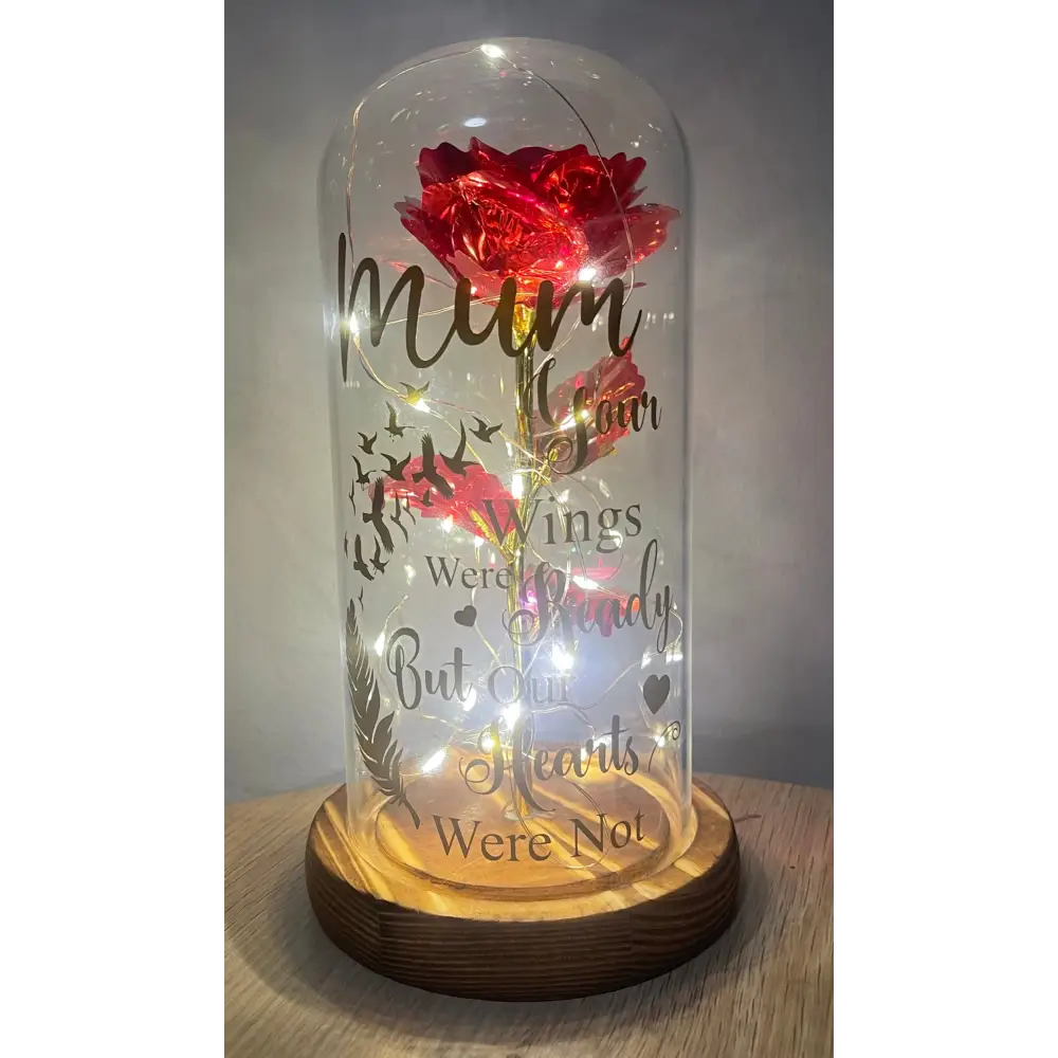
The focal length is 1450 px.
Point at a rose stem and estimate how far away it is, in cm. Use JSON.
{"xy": [526, 498], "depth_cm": 36.2}
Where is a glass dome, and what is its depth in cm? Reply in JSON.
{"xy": [509, 464], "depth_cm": 36.6}
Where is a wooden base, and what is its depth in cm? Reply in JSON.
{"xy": [524, 929], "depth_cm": 32.6}
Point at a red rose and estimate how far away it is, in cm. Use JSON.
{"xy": [531, 215], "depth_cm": 34.2}
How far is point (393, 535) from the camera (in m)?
0.37
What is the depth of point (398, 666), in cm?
37.2
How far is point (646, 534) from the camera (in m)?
0.38
